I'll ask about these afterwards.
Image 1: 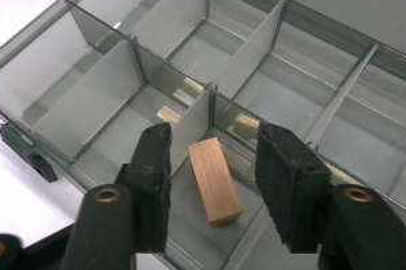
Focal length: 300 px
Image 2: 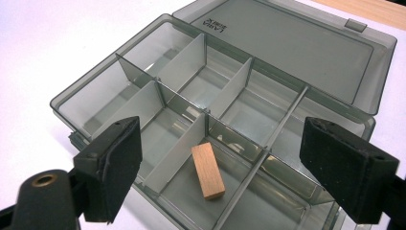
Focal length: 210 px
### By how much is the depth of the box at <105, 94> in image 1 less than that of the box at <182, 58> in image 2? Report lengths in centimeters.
2.4cm

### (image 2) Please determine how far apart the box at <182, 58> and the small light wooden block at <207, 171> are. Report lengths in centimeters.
9.5cm

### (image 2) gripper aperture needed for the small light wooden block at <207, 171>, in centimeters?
1.4cm

